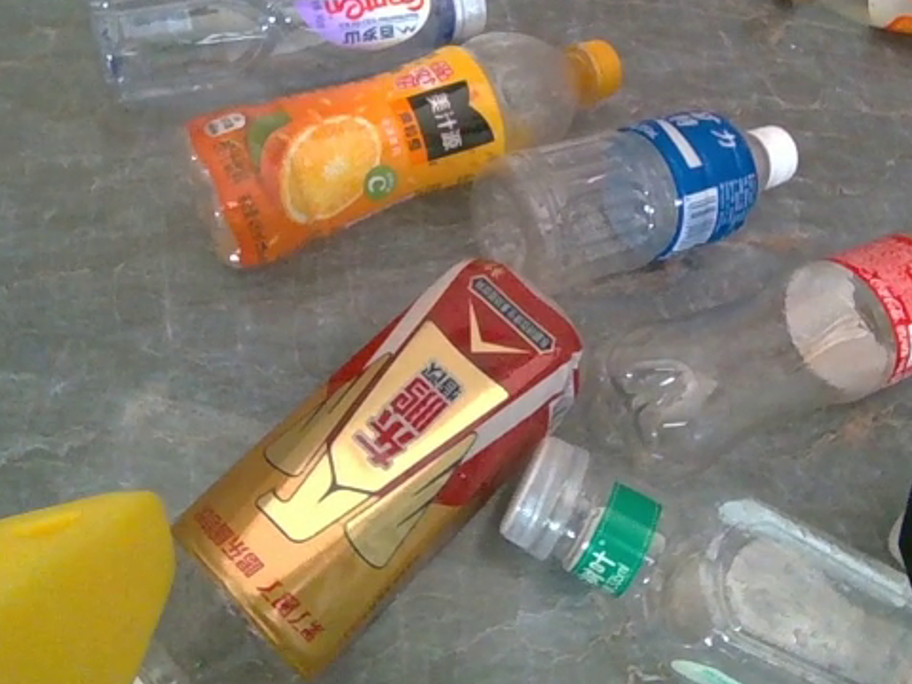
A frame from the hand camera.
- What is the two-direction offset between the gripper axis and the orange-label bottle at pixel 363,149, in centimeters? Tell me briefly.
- Move 6.9 centimeters left and 2.7 centimeters down.
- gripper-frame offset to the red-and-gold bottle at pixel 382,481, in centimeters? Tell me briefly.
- Go 4.6 centimeters left, 9.3 centimeters down and 10.0 centimeters forward.
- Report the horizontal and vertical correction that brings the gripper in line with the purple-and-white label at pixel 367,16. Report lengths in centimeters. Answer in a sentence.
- The gripper is lined up with the purple-and-white label at pixel 367,16 once it moves 7.9 centimeters left and 1.3 centimeters up.
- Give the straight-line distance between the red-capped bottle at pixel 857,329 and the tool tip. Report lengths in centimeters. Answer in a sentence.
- The gap from the gripper tips to the red-capped bottle at pixel 857,329 is around 25.0 centimeters.
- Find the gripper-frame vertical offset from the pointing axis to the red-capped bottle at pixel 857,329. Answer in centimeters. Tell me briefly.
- The gripper should go 9.5 centimeters down.
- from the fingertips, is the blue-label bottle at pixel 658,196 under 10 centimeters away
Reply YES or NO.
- NO
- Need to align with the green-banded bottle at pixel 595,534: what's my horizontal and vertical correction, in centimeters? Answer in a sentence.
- You point straight at the green-banded bottle at pixel 595,534 after moving 2.1 centimeters right and 12.7 centimeters down.
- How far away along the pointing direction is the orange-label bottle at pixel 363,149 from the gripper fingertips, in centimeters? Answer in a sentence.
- Depth-wise, along the approach, the orange-label bottle at pixel 363,149 lies in front of the fingers by 21.4 centimeters.
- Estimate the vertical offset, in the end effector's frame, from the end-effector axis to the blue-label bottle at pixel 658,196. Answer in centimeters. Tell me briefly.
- It's 5.0 centimeters down.
